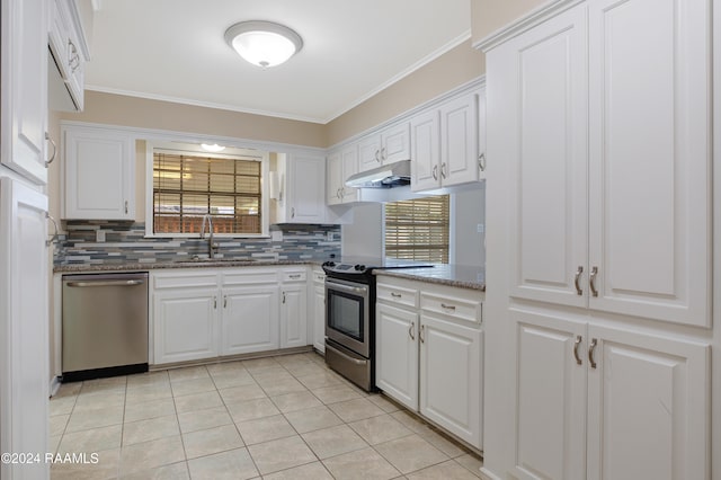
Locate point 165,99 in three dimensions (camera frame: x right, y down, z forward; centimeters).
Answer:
(-184, -132, 401)

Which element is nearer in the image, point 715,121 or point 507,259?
point 715,121

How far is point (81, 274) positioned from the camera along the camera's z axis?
3.42 m

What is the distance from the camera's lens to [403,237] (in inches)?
195

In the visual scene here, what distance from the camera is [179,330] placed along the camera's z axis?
3.79m

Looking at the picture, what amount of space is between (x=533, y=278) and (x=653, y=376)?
55cm

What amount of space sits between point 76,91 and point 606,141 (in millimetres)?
2379

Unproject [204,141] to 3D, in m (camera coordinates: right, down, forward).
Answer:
(-1.54, -0.98, 4.23)

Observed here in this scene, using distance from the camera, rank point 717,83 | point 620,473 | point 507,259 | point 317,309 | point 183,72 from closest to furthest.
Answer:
1. point 717,83
2. point 620,473
3. point 507,259
4. point 183,72
5. point 317,309

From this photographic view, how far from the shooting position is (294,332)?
4270mm

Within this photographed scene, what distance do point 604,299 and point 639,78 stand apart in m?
0.76

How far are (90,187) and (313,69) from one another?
2179 mm

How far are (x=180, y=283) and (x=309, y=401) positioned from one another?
163cm

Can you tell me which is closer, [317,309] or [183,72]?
[183,72]

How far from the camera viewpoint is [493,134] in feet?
6.51

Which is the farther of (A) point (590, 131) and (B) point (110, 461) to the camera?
(B) point (110, 461)

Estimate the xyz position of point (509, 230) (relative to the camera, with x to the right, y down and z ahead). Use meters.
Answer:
(0.67, -0.04, 1.91)

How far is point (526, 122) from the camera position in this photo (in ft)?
5.99

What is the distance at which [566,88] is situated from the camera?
166 centimetres

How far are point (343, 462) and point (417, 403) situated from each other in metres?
0.66

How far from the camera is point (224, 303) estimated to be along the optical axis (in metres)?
3.96

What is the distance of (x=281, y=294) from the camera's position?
4.21 m

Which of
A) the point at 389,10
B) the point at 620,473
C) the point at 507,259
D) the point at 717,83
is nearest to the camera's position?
the point at 717,83
